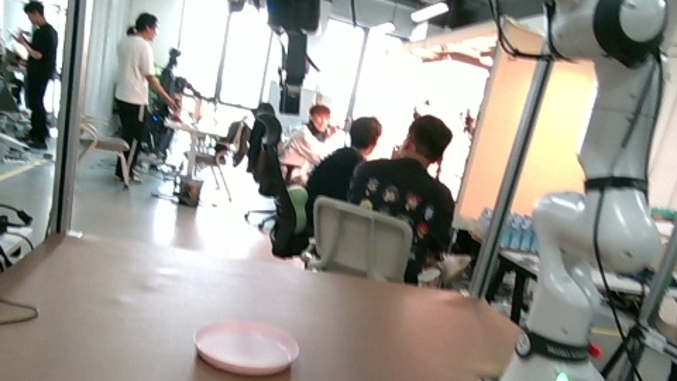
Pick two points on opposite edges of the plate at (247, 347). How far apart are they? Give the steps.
Actual span ≈ 18.4 cm
Opposite edges: (198, 347), (298, 347)
Span in pixels = 298 - 198 = 100 px
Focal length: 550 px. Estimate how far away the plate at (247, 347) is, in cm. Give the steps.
Depth = focal length × actual span / span in pixels = 550 × 18.4 / 100 = 101.2 cm
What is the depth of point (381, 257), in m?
2.223
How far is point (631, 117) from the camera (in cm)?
85.8
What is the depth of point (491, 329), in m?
1.435
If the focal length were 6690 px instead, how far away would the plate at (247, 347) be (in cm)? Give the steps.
Depth = focal length × actual span / span in pixels = 6690 × 18.4 / 100 = 1231.0 cm
